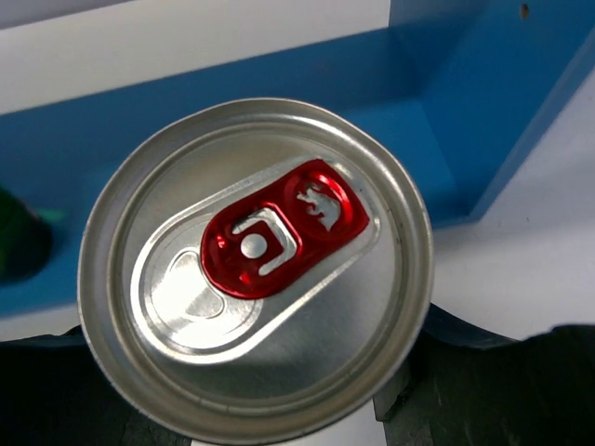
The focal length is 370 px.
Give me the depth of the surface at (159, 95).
0.334 m

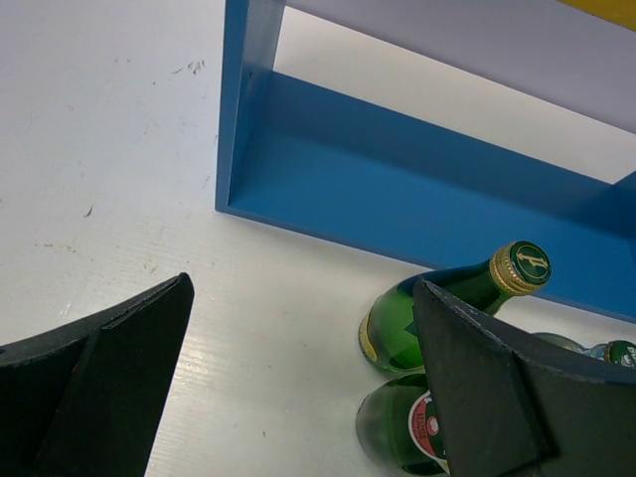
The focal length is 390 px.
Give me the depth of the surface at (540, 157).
0.528 m

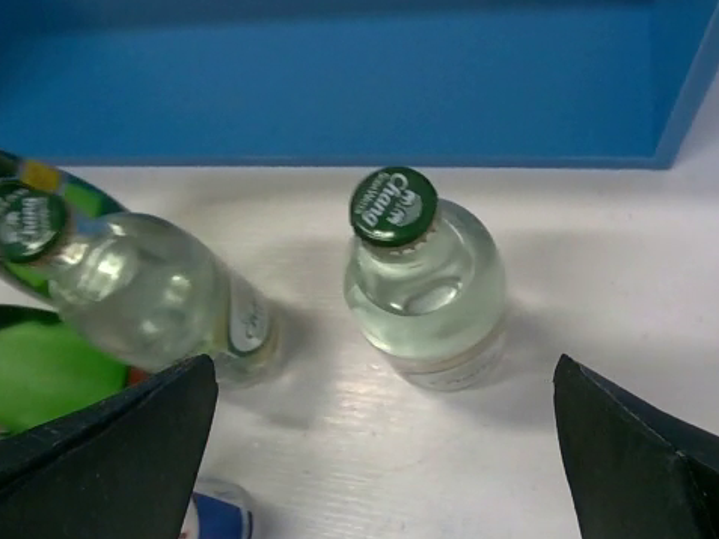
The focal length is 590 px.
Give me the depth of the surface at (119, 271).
0.227 m

